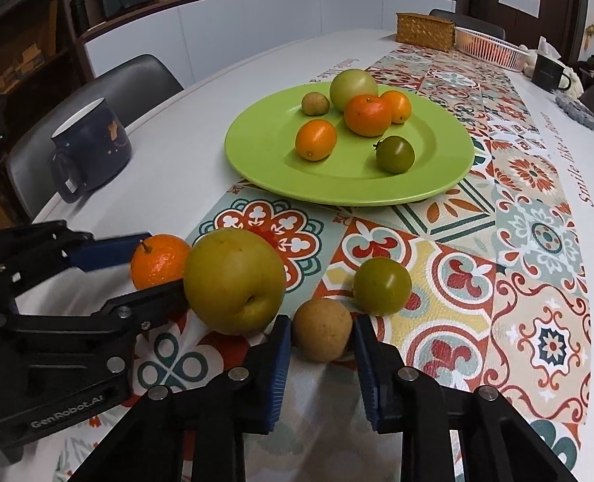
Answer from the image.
Question: Distance from camera to the green tomato @ (383, 285): does it exceed 7 inches?
Answer: no

Question: Quick one: the small brown fruit @ (323, 330) nearer the lens than the green plate @ (265, 152)?
Answer: yes

Question: Depth-wise, which is further back, the spot at (486, 245) or the white basket @ (487, 48)? Use a full sentence.
Answer: In this photo, of the spot at (486, 245) and the white basket @ (487, 48), the more distant one is the white basket @ (487, 48).

